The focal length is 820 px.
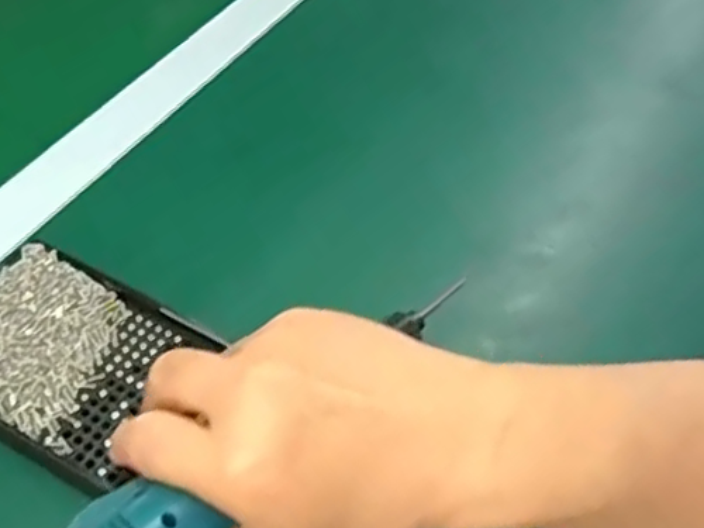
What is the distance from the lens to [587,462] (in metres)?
0.304

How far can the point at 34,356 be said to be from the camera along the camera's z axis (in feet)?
1.285

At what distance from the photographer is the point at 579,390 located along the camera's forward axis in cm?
32.5

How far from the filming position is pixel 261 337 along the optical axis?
12.09 inches

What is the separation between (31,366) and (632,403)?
26.8cm

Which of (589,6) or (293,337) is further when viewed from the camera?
(589,6)

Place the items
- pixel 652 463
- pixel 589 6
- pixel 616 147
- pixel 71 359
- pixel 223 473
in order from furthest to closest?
pixel 589 6 > pixel 616 147 > pixel 71 359 > pixel 652 463 > pixel 223 473

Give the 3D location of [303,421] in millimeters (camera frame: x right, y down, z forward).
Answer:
(-17, 53, 283)

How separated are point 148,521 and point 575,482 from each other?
15.1 cm

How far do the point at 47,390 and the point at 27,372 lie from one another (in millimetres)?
13

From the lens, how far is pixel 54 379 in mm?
389

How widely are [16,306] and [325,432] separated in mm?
200

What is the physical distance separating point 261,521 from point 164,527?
0.113 feet

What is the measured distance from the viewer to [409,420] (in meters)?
0.293

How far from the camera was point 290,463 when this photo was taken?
0.928 ft

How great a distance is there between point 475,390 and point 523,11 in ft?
1.511

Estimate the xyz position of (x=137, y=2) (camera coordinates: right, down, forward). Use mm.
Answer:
(-345, -420, 1282)

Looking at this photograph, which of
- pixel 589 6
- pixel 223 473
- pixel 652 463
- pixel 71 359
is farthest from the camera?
pixel 589 6

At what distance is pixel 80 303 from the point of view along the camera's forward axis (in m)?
0.414

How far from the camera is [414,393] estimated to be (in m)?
0.303

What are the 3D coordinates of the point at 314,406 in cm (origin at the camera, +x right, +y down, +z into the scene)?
(-1.3, 4.8, 28.5)

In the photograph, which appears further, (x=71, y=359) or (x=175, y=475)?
(x=71, y=359)

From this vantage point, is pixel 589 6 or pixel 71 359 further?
pixel 589 6
